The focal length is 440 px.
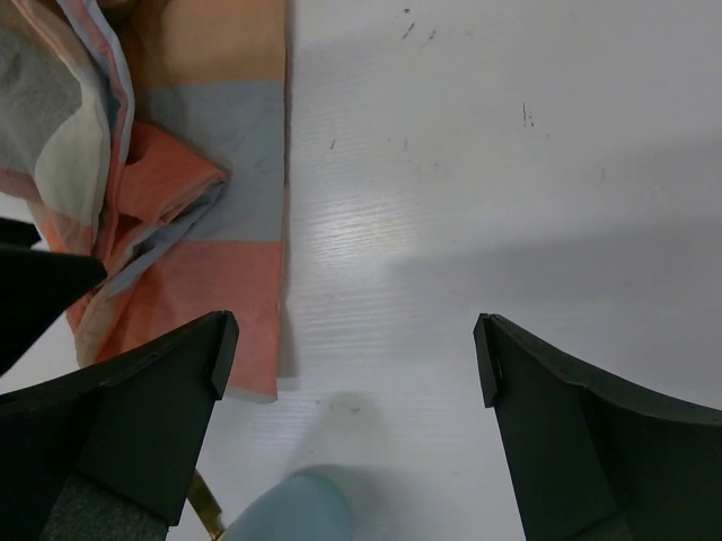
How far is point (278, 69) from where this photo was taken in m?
0.271

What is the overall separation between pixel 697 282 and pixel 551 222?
0.276 ft

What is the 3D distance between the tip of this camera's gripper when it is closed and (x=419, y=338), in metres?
0.138

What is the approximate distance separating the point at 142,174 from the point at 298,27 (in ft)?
0.431

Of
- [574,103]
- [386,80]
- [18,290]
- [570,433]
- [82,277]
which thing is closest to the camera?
[570,433]

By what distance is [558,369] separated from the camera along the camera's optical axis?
0.312ft

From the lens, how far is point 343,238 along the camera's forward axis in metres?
0.284

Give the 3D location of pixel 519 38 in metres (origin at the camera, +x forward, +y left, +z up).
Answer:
(0.247, -0.083, 0.129)

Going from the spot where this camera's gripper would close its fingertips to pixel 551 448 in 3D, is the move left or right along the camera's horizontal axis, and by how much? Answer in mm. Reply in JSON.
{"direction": "right", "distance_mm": 44}

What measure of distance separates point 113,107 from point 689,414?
30.5 centimetres

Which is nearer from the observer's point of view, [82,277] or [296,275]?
[82,277]

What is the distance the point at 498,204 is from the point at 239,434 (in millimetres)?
239

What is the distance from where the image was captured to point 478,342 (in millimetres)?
156

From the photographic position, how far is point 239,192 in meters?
0.287

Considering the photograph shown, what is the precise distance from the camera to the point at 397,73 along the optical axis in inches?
10.40

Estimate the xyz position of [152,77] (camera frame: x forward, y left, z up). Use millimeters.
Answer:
(288, 144, 125)

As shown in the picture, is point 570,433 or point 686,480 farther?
point 570,433

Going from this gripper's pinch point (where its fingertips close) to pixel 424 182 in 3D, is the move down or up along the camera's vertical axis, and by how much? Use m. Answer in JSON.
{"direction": "up", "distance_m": 0.071}

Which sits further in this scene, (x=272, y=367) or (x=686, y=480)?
(x=272, y=367)

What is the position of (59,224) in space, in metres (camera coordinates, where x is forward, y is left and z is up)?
(0.277, 0.198, 0.027)

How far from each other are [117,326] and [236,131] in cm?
15.7

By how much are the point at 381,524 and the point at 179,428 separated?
0.238 metres

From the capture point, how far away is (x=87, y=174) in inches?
10.48

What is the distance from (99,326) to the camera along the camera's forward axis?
11.58 inches

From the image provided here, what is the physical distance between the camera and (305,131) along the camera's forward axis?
28.1cm

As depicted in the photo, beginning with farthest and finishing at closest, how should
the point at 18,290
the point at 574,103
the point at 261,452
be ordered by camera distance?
1. the point at 261,452
2. the point at 574,103
3. the point at 18,290

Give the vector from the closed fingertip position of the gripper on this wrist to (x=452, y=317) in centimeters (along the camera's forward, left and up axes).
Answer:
(12.5, -5.6, -1.2)
